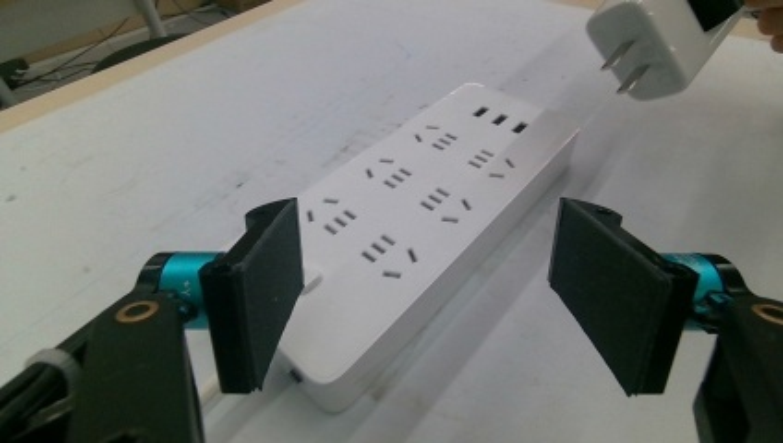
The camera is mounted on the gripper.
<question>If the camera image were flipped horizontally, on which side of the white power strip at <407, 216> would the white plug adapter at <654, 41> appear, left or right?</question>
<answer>left</answer>
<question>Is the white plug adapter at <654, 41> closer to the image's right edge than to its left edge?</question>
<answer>yes</answer>
